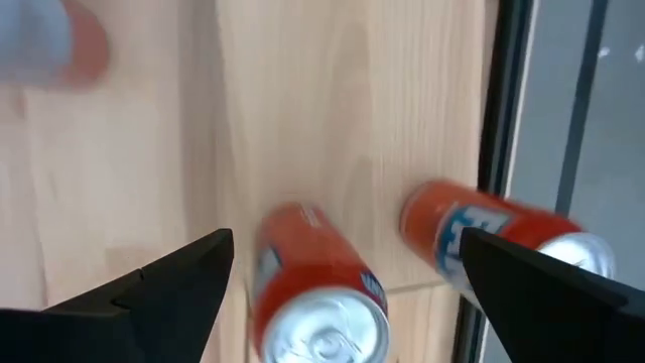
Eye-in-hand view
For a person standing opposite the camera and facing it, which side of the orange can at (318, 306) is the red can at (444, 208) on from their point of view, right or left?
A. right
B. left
B
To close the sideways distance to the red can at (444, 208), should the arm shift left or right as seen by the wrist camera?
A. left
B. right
B
